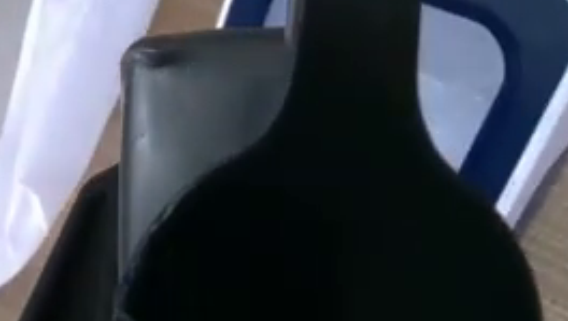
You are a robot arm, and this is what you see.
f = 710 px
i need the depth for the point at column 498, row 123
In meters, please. 0.168 meters
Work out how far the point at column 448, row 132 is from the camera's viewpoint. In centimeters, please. 17.4 centimeters
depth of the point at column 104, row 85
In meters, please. 0.223 meters
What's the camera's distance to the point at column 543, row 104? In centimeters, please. 16.4 centimeters
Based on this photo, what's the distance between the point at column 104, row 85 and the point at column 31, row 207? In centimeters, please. 4.7 centimeters
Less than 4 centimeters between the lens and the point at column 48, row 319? No
